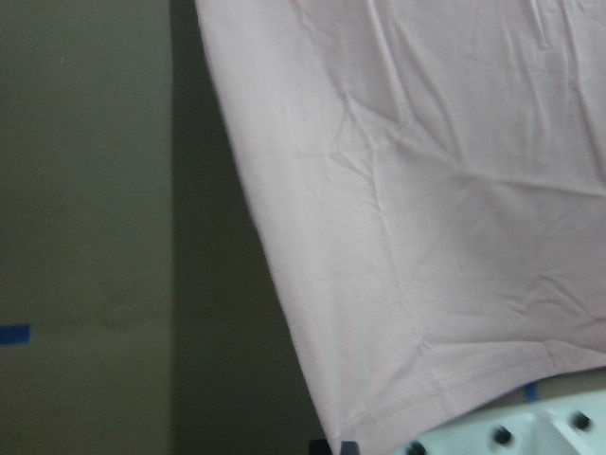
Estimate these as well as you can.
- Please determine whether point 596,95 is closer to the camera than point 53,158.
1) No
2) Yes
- 1) No
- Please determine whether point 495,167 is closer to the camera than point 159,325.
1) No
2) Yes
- 1) No
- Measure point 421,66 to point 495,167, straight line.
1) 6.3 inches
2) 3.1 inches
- 2) 3.1 inches
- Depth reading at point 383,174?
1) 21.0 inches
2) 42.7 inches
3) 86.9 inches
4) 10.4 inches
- 4) 10.4 inches
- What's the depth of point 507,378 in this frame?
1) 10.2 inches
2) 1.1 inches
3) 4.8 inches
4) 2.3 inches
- 1) 10.2 inches
